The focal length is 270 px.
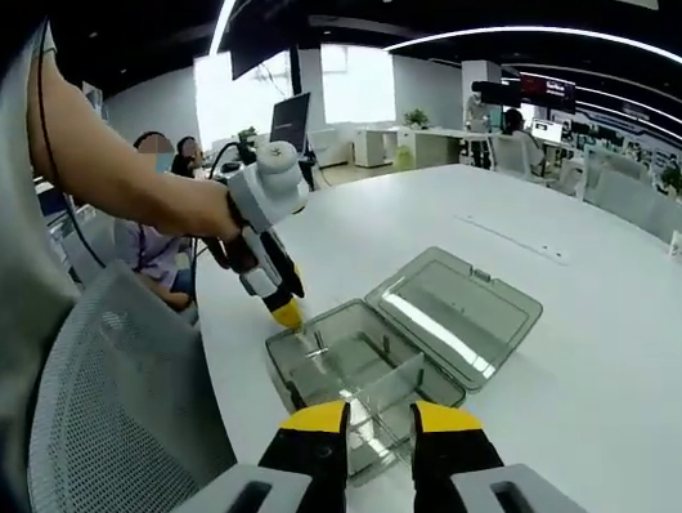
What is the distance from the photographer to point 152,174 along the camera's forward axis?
0.209m

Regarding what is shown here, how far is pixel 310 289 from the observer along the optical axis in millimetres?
412

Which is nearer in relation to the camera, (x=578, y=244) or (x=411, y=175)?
(x=578, y=244)

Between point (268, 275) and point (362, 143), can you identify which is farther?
point (362, 143)

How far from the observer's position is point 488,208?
64.7 cm

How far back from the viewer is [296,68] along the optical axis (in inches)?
33.83

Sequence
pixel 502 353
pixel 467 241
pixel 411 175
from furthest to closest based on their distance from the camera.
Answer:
pixel 411 175
pixel 467 241
pixel 502 353

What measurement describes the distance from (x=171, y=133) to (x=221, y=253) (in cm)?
404.8

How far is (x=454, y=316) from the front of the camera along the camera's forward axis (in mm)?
256

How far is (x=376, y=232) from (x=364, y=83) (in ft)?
16.309

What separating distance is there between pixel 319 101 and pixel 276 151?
15.544 feet

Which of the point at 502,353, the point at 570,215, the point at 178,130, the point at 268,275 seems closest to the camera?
the point at 502,353

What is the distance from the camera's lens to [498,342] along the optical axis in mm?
212

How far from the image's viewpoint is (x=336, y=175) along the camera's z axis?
428.5 cm

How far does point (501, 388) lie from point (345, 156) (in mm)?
5023

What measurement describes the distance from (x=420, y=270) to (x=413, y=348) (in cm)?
11.5

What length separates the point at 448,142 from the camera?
3890 millimetres

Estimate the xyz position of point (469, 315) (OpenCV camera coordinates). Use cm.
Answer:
(13.0, 5.9, 25.0)

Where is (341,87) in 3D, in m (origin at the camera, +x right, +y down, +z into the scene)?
(-0.073, -3.065, 4.217)

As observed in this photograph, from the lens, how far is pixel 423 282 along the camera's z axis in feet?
1.003

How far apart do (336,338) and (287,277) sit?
0.105 metres

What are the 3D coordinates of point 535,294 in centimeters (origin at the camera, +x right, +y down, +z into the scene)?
(29.2, 5.2, 32.9)

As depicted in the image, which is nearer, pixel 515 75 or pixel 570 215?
pixel 570 215
